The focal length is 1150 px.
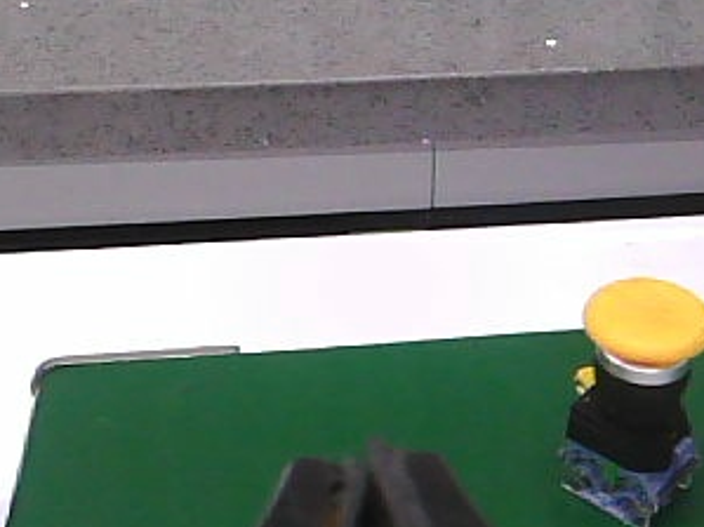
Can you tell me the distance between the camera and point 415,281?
23.78 inches

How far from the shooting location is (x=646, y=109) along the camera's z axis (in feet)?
1.980

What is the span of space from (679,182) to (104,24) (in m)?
0.330

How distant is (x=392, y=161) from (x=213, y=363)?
0.695 ft

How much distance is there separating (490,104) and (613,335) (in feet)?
0.916

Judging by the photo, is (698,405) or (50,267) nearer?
(698,405)

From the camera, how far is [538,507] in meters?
0.381

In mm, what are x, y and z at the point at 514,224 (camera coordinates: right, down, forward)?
(92, -22, 653)

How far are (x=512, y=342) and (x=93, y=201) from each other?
0.276 metres

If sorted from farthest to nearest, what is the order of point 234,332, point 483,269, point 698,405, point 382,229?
1. point 382,229
2. point 483,269
3. point 234,332
4. point 698,405

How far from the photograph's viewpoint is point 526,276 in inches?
23.76

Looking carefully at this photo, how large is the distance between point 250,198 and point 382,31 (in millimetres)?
116

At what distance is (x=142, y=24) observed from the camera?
0.644 m

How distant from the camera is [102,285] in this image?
1.991 ft

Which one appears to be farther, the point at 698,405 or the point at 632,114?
the point at 632,114

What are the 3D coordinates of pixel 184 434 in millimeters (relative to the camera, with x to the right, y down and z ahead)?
(-60, 61, 415)

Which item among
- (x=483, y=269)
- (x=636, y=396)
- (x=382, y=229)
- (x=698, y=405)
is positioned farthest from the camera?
(x=382, y=229)

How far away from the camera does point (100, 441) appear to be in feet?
1.355

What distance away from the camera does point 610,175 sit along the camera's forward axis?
636 millimetres

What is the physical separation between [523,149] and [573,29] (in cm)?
7.1

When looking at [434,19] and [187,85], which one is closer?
[187,85]

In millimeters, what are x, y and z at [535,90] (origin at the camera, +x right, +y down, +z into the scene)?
(94, -89, 592)

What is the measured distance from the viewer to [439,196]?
0.641 meters
